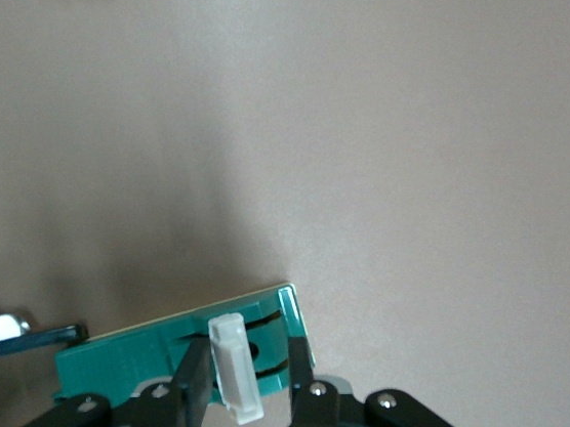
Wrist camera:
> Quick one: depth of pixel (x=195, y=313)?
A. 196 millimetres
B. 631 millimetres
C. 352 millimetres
A
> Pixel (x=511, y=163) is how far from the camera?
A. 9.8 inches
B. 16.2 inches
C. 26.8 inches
A
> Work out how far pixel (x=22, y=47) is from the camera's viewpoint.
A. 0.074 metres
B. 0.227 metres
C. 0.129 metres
B
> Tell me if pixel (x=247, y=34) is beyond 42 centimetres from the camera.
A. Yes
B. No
B
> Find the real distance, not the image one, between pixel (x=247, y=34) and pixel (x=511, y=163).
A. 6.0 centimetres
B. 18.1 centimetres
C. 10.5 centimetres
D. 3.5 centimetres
B
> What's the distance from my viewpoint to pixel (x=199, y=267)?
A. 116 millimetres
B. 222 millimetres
B
